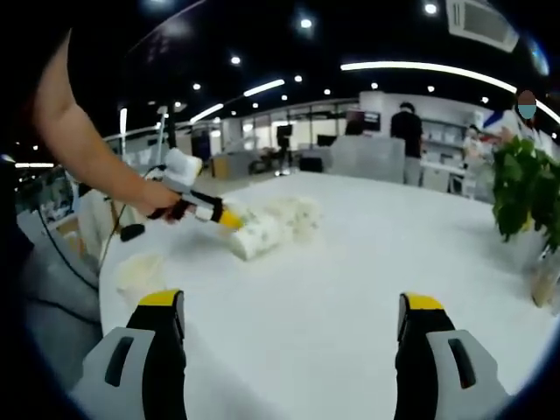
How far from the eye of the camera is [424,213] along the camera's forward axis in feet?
1.619

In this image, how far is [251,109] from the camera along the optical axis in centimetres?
515.0

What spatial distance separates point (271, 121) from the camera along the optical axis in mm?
5330

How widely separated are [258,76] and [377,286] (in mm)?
4789

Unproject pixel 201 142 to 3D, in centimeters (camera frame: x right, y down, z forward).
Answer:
(-281.1, -228.6, 521.4)

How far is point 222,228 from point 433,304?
475mm

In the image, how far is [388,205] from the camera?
1.903 feet

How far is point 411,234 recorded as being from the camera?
15.03 inches

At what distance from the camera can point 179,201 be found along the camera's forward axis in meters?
0.305

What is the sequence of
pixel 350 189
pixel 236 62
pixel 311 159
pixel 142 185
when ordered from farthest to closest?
pixel 311 159
pixel 236 62
pixel 350 189
pixel 142 185

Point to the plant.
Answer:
[523,197]

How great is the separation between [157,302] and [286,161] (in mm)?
5616

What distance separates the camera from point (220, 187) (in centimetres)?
440.4

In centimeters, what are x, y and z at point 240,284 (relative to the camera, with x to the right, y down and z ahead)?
(-7.8, 11.5, 27.5)

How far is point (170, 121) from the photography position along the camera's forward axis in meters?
0.609

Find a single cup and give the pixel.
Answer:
(138, 273)

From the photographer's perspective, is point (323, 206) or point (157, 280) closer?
point (157, 280)

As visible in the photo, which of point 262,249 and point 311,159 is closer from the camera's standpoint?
point 262,249

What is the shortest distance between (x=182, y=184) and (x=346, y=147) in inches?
39.80
